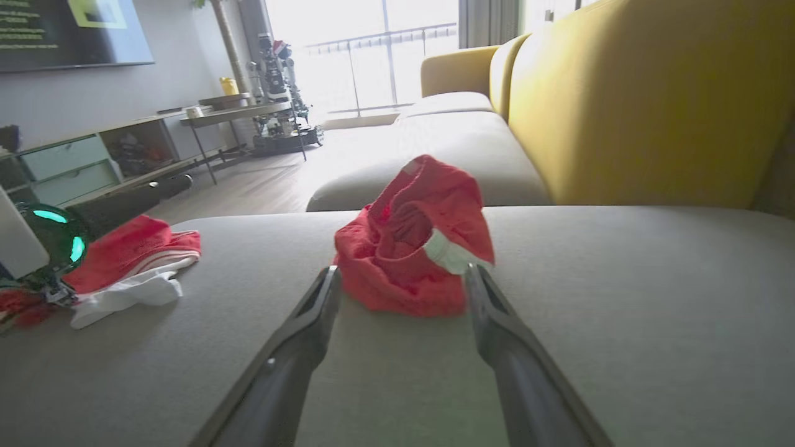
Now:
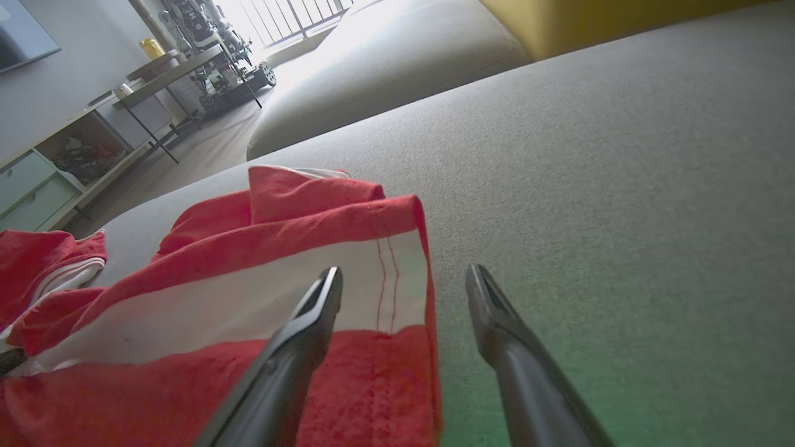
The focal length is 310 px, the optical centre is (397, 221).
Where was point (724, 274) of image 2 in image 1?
[646, 360]
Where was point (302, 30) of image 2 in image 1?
[358, 109]
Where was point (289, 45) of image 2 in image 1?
[343, 117]
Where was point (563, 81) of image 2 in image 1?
[574, 227]
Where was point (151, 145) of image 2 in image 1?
[195, 161]
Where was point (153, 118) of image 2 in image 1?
[208, 140]
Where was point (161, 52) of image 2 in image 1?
[236, 91]
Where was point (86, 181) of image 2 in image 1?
[127, 174]
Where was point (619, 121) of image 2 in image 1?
[606, 264]
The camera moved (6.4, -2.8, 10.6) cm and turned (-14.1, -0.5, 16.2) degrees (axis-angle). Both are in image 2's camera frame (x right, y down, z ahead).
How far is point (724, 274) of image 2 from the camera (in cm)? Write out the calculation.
Match in image 1: (646, 360)
Lens distortion: too large to triangulate
Estimated depth ≈ 11.0 cm
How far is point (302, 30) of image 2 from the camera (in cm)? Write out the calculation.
Match in image 1: (358, 109)
Lens distortion: small
With the camera's turn undone = (358, 109) rotated by (14.1, 0.5, -16.2) degrees = (311, 32)
Parallax in x = 311 - 302 = 9 px, too small to triangulate
Estimated depth ≈ 302.0 cm
